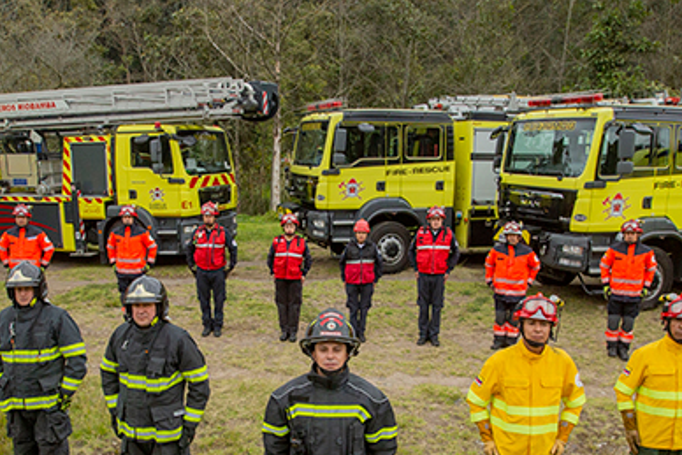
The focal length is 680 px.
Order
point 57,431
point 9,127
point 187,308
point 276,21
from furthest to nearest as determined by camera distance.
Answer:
point 276,21
point 9,127
point 187,308
point 57,431

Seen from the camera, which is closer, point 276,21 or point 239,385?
point 239,385

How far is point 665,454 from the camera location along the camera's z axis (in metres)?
3.74

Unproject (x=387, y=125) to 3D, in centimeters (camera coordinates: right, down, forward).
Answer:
(80, -170, 1205)

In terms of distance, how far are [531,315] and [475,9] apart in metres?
23.3

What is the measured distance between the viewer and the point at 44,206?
13261 millimetres

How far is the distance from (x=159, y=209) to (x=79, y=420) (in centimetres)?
714

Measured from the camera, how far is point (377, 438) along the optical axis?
9.98ft

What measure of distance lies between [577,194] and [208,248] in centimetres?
501

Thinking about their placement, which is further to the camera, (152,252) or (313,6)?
(313,6)

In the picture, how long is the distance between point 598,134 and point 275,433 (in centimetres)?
775

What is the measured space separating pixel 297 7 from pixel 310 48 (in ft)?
5.33

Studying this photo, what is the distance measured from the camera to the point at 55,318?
14.1 feet

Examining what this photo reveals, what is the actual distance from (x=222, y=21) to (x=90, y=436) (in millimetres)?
16579

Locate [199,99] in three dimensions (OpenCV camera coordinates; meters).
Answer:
(-2.44, -2.16, 12.18)

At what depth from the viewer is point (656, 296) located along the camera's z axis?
9772 mm

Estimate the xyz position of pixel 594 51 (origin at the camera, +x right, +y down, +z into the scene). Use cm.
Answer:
(754, -511, 2106)

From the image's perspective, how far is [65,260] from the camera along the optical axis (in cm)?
1430

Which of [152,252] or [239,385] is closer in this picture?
[239,385]

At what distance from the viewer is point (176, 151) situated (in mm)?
12496

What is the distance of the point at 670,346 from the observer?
374cm

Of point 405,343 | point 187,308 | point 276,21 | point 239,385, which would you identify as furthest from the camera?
point 276,21

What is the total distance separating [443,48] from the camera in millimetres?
24566
